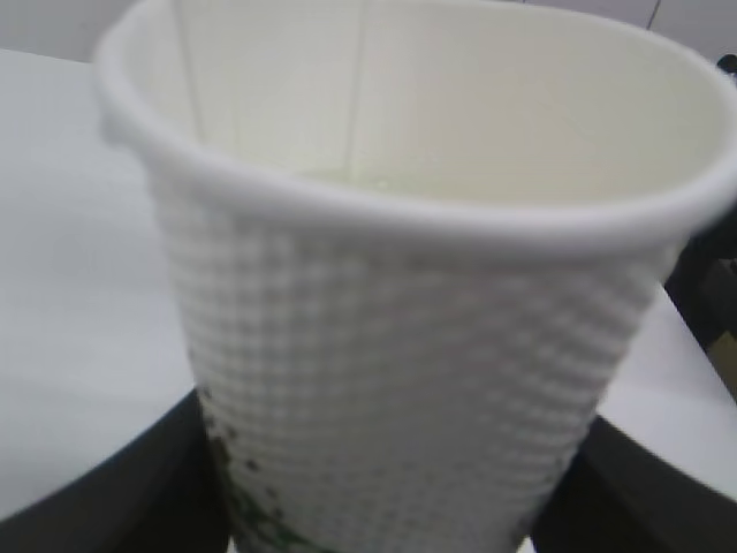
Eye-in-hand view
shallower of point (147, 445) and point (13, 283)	point (147, 445)
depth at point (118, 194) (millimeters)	331
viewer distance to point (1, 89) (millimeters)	419
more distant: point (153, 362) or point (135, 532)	point (153, 362)
